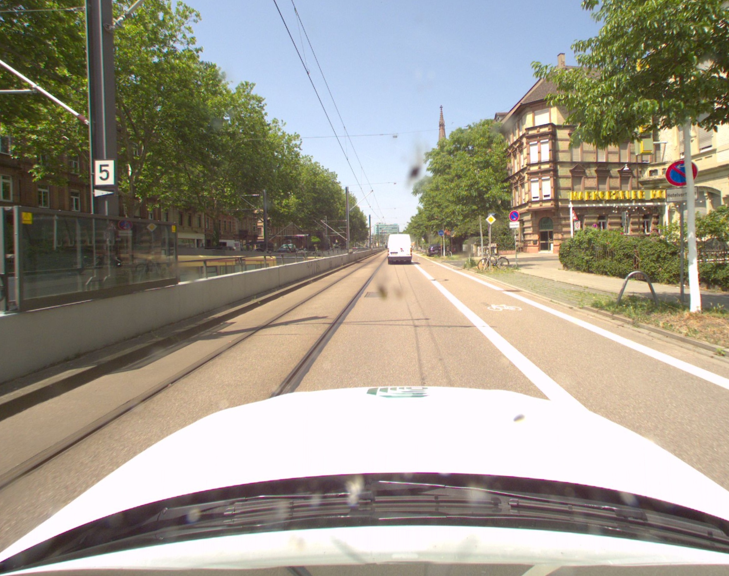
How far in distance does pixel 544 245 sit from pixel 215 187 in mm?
38424

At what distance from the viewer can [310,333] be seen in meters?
6.82

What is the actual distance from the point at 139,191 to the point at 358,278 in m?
21.5

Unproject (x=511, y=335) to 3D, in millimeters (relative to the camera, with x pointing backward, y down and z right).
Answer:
(-6279, 776, 2485)

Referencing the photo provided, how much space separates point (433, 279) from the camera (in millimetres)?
16957

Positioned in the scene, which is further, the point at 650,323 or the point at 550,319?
the point at 550,319

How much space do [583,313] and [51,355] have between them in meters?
9.10

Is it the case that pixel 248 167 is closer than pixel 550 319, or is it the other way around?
pixel 550 319

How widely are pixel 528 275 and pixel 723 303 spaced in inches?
364

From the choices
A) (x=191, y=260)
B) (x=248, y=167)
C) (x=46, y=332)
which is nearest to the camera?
(x=46, y=332)

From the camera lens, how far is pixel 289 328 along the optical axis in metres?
7.29

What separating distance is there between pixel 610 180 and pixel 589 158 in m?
3.34

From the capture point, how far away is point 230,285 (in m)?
10.00

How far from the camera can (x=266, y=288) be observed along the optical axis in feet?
41.4

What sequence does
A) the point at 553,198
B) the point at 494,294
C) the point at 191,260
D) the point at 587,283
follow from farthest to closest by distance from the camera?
1. the point at 553,198
2. the point at 587,283
3. the point at 494,294
4. the point at 191,260

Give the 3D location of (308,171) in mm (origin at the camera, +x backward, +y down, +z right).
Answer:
(-73806, -23085, -11063)

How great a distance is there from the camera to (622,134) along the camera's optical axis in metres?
6.31

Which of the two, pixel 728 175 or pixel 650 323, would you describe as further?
pixel 728 175

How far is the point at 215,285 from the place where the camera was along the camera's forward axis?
30.0 feet

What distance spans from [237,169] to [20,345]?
39543mm

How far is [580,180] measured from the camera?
35791mm

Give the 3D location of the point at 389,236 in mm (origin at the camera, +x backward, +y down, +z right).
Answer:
(-30068, -4179, 2075)

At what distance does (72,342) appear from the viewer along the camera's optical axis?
5.37m
